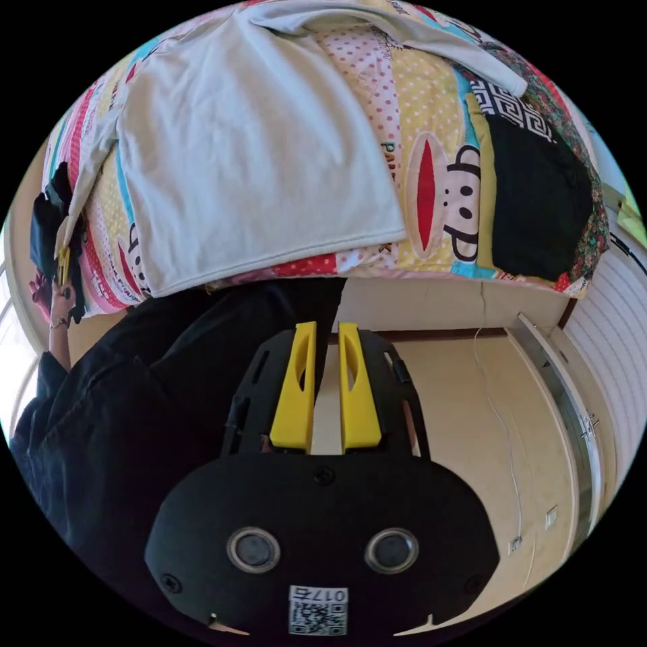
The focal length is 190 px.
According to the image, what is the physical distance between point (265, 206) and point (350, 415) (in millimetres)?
269

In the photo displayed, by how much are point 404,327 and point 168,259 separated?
1156 millimetres

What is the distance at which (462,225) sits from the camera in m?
0.213

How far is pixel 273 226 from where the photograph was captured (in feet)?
0.764

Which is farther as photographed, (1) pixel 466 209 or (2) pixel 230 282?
(2) pixel 230 282

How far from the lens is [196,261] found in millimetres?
265

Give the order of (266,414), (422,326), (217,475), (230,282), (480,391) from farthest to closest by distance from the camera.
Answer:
1. (422,326)
2. (480,391)
3. (230,282)
4. (266,414)
5. (217,475)

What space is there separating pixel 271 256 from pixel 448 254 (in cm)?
27.6

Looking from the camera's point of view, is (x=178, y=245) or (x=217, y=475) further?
(x=178, y=245)

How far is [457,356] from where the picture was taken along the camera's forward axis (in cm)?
93.3

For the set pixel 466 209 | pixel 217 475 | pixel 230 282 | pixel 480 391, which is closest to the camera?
pixel 217 475

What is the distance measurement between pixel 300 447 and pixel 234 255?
0.283 m

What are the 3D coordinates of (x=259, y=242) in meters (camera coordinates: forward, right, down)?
(0.246, -0.092, -0.127)

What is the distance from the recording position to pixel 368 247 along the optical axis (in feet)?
0.832

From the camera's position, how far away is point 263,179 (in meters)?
0.199

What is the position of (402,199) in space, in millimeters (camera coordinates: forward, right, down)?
(212, 111, -183)

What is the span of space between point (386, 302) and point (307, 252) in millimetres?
863

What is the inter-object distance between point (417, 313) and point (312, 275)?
935 mm

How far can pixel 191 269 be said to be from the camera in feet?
0.895

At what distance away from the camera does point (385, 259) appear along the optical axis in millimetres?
266

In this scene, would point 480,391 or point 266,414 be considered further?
point 480,391

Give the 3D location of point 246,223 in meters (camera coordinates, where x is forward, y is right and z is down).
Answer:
(0.232, -0.110, -0.154)

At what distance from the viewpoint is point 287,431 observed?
6.2cm
